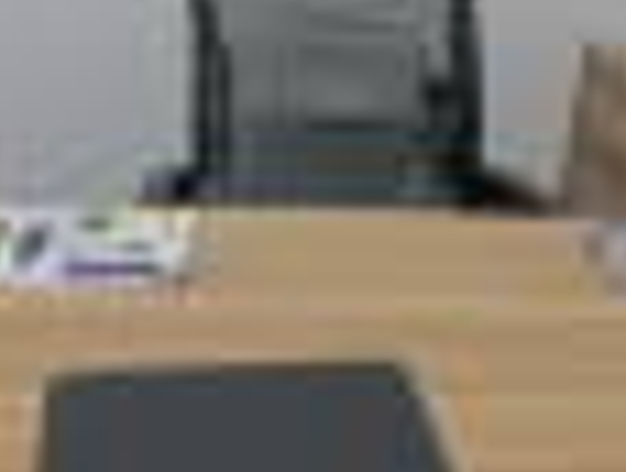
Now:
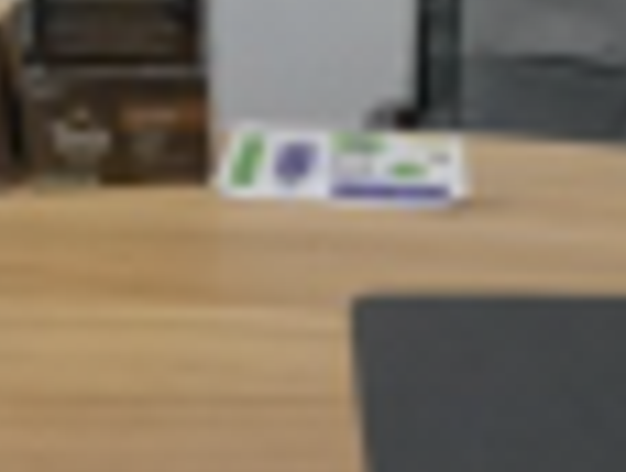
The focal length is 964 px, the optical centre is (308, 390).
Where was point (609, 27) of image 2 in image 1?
[380, 83]
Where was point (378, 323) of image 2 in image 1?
[70, 401]
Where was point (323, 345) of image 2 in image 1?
[20, 423]
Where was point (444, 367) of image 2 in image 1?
[123, 441]
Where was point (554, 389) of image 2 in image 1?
[223, 458]
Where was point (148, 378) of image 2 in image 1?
out of view
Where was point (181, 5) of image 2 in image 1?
out of view
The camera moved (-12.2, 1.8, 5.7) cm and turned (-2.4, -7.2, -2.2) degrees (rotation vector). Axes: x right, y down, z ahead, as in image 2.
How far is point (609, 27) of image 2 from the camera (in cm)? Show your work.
Match in image 1: (380, 83)
Lens distortion: too large to triangulate
Depth ≈ 114.6 cm
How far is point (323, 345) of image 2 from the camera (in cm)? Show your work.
Match in image 1: (20, 423)
Lens distortion: too large to triangulate
Depth ≈ 58.0 cm
